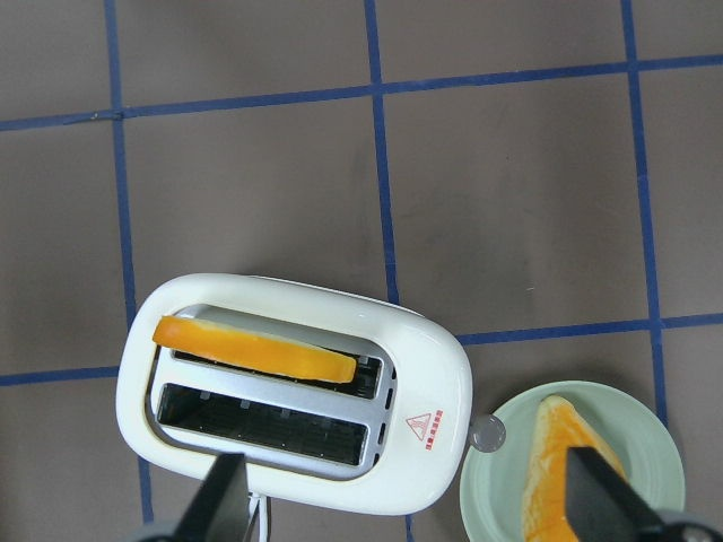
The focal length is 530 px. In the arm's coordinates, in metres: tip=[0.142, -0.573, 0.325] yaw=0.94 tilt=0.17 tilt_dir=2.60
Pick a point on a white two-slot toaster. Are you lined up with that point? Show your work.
White two-slot toaster: at (295, 451)
Where the gripper would land: (388, 378)
Offset right in the image: about -0.059 m
Offset up in the image: about -0.044 m
Image right, in the arm's axes = (cos(yaw), sin(yaw)) = (cos(0.94), sin(0.94)) = (0.590, 0.808)
Image up, in the arm's axes = (-sin(yaw), cos(yaw)) = (-0.808, 0.590)
Move = offset right * image right + offset up * image up = -0.059 * (0.590, 0.808) + (-0.044) * (-0.808, 0.590) = (0.001, -0.074) m
Target = tip + move = (0.142, -0.573) + (0.001, -0.074) = (0.143, -0.647) m
Length of the move = sqrt(0.001^2 + (-0.074)^2) = 0.074 m
Lined up (within 0.02 m)? 0.074 >= 0.02, so no
